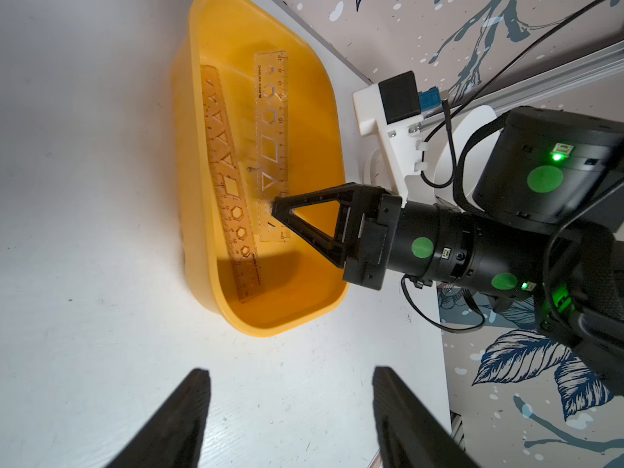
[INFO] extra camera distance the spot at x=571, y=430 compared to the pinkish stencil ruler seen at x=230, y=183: 0.35 m
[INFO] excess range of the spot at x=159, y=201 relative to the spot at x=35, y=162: 0.05 m
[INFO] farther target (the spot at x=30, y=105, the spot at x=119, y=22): The spot at x=119, y=22
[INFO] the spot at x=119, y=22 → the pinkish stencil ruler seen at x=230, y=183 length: 0.14 m
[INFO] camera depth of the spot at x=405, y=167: 0.20 m
